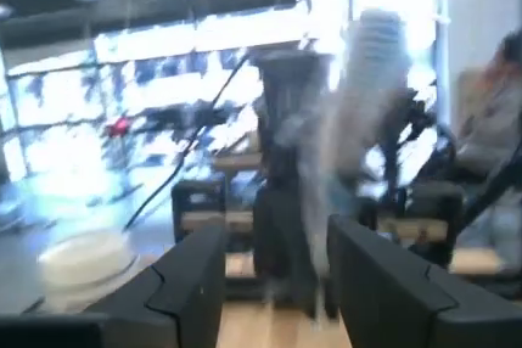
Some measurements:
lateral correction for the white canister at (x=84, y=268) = left
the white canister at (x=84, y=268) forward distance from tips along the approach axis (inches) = 10.4
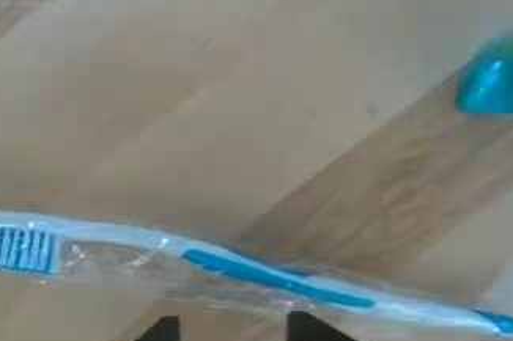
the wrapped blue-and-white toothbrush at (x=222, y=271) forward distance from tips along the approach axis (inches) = 1.8
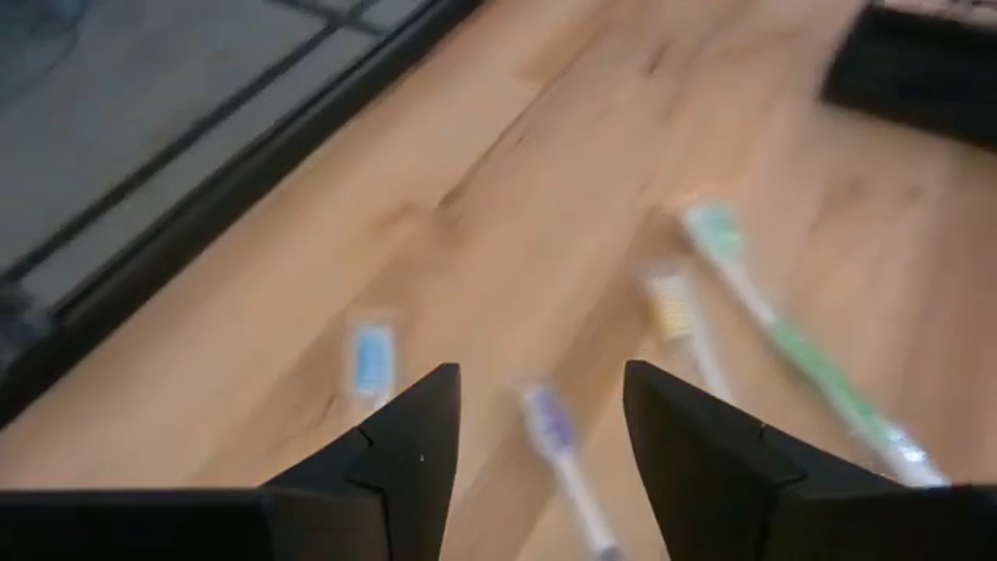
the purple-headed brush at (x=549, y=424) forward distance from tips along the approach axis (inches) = 3.0
